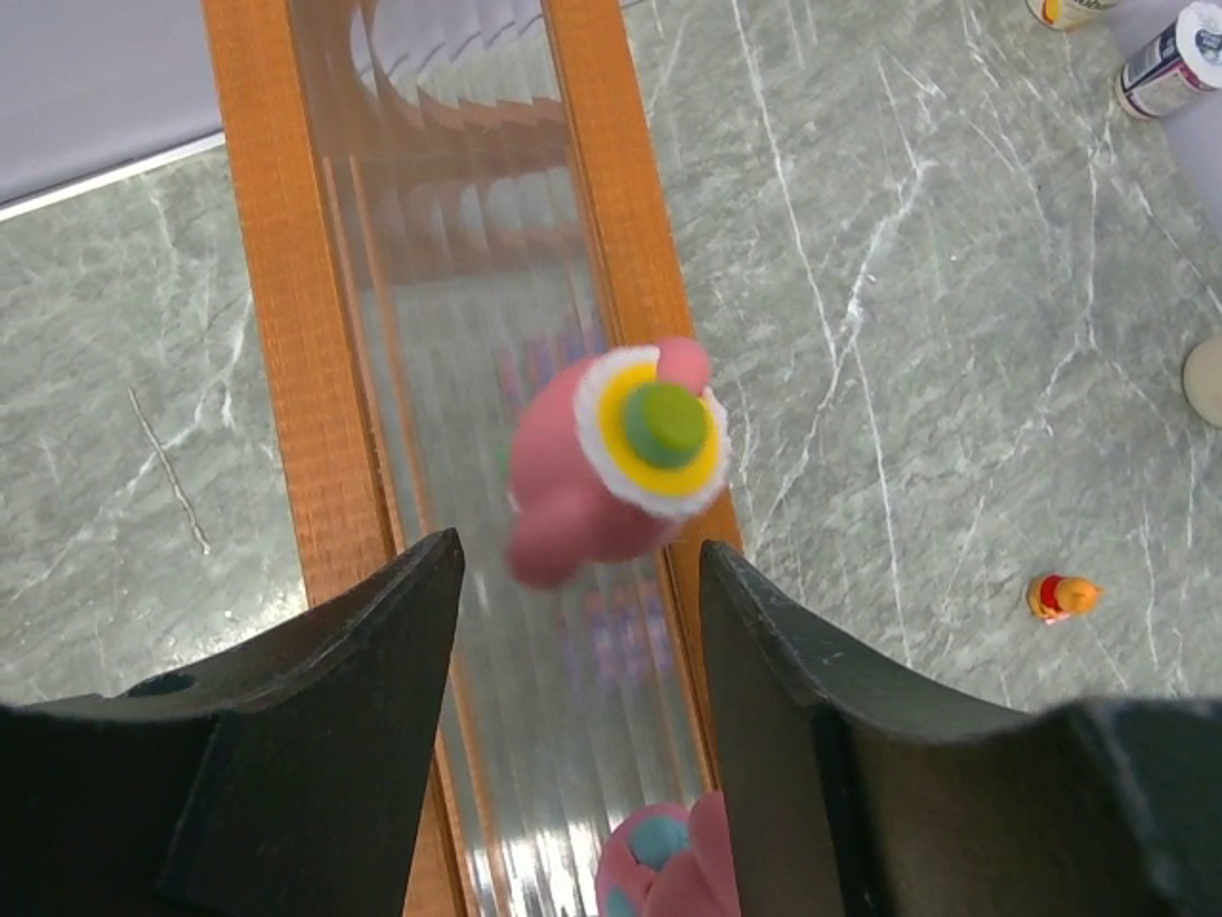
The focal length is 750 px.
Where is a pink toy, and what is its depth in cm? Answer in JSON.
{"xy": [621, 447], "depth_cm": 13.2}
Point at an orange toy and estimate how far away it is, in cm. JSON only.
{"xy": [1054, 597], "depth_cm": 52.8}
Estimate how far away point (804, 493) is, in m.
0.521
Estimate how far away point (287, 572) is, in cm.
43.6
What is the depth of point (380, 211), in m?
0.189
